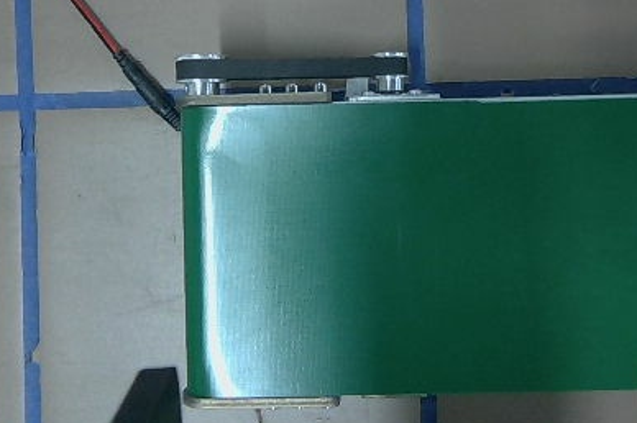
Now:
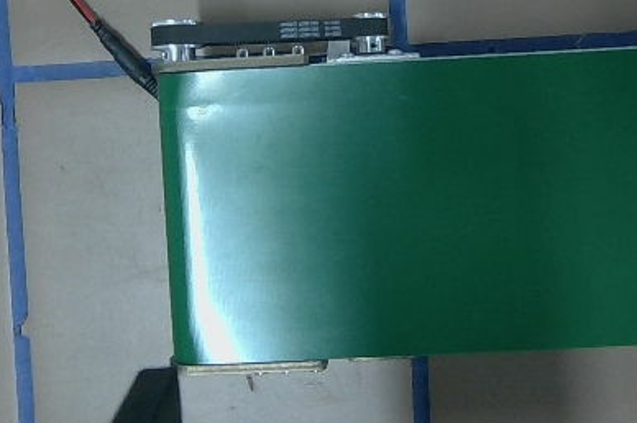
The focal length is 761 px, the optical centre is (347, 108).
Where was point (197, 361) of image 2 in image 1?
[209, 394]
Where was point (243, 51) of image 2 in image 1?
[266, 87]
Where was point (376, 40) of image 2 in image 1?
[396, 79]
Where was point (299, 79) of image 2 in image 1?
[321, 116]
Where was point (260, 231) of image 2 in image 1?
[277, 266]
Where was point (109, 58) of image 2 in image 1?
[130, 88]
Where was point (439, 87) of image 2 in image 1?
[457, 128]
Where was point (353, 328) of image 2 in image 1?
[362, 365]
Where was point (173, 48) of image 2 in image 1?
[197, 82]
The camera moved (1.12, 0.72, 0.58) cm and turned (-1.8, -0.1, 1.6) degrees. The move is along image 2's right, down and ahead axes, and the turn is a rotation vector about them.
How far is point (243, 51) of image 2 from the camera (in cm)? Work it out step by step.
Same point in image 1: (266, 87)
Lens distortion: small
Without the rotation = (266, 87) rotated by (1.8, 0.1, -1.6) degrees = (266, 65)
Disparity in x = 266 − 243 = 23 px
Pixels from centre = 266 − 347 = -81 px
Depth = (focal length × move right − pixels from centre × move ahead) / disparity = (761 × 1.12 − (-81) × 0.58) / 23 = (852.32 − (-46.98)) / 23 = 899.3 / 23 = 39.1 cm
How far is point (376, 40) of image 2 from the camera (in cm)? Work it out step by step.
Same point in image 1: (396, 79)
Lens distortion: small
Without the rotation = (396, 79) rotated by (1.8, 0.1, -1.6) degrees = (396, 54)
Disparity in x = 396 − 376 = 20 px
Pixels from centre = 396 − 347 = 49 px
Depth = (focal length × move right − pixels from centre × move ahead) / disparity = (761 × 1.12 − 49 × 0.58) / 20 = (852.32 − 28.42) / 20 = 823.9 / 20 = 41.2 cm
